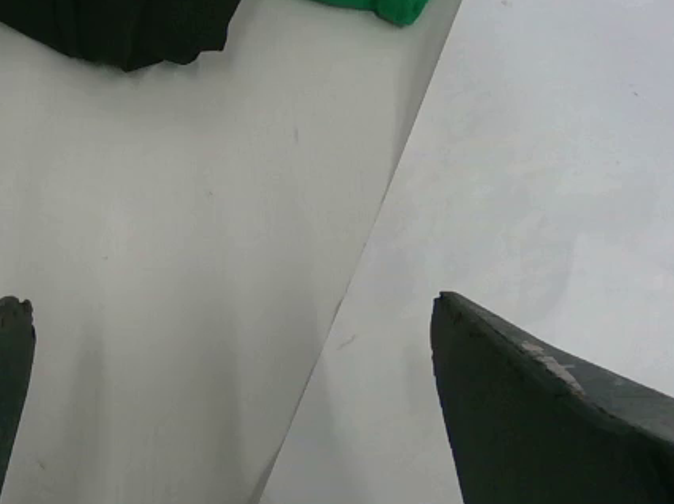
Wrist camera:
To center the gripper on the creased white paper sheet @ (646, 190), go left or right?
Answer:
Horizontally, the creased white paper sheet @ (646, 190) is offset from the gripper to the right.
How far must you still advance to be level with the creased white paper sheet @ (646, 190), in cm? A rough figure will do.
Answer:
The fingertips would draw level with the creased white paper sheet @ (646, 190) after a forward move of 7 centimeters.
